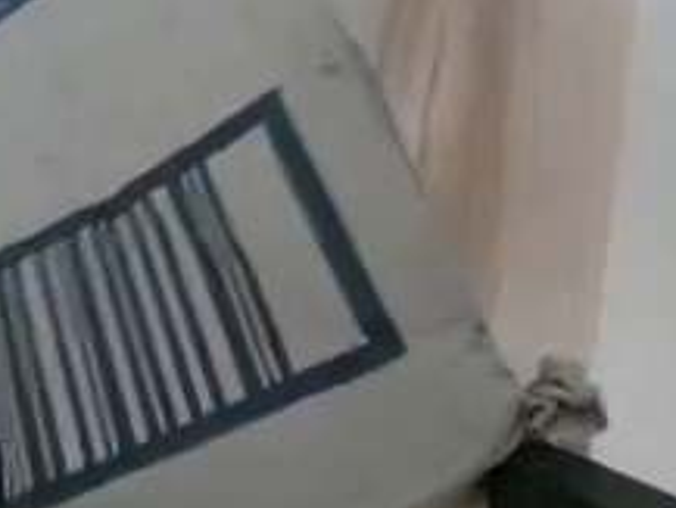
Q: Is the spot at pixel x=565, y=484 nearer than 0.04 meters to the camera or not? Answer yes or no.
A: No.
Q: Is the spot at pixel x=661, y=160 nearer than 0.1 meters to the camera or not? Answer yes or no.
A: No.
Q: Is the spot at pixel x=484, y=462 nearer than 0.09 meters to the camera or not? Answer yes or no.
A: No.
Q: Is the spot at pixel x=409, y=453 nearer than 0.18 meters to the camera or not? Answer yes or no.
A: Yes.
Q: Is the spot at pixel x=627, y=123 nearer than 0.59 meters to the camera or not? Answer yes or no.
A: Yes.
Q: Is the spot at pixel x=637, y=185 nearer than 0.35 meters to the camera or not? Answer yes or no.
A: Yes.
